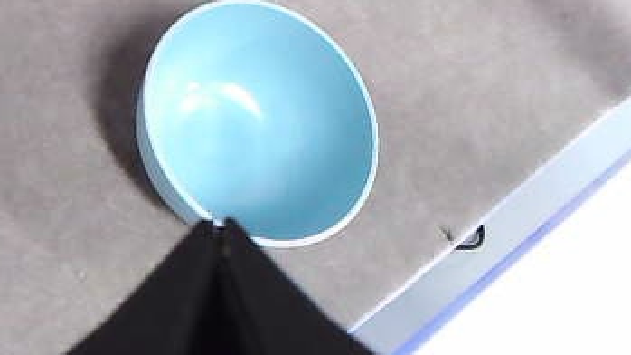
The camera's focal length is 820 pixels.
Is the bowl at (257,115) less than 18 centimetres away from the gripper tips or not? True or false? False
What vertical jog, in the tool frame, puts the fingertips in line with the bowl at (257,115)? Down 9.7 centimetres
